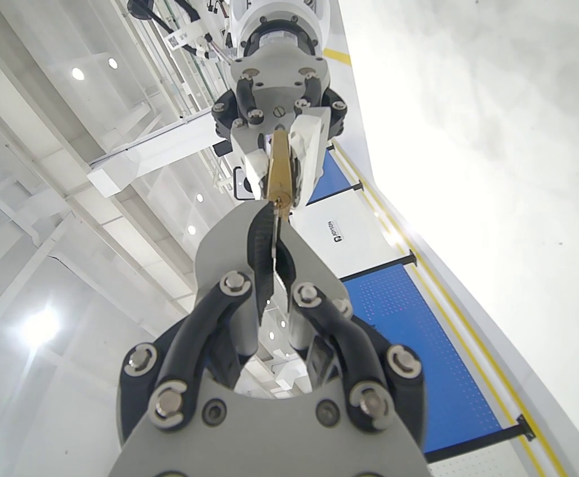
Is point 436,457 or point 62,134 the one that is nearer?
point 436,457

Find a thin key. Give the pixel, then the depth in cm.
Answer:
(275,232), 12.1 cm

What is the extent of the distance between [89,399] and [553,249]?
163.72 inches

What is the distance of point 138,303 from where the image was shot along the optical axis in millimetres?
4047

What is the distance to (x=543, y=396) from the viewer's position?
1308 mm

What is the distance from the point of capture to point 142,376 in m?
0.07

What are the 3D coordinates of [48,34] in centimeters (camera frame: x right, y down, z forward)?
(-322.0, -271.8, 305.7)

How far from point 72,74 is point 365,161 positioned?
4234 mm

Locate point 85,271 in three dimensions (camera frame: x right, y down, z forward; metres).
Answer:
(-2.625, 0.430, 3.311)

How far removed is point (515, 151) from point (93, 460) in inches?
171.96

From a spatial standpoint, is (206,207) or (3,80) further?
(206,207)

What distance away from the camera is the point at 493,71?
0.778ft

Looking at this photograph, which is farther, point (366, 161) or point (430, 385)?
point (366, 161)

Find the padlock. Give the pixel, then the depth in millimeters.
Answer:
[280, 171], 135 millimeters

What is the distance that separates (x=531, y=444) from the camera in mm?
1463

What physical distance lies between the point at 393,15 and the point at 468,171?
0.24 m

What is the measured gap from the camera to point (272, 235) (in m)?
0.12

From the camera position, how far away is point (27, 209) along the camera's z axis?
2.83m

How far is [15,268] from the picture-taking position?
2519 mm
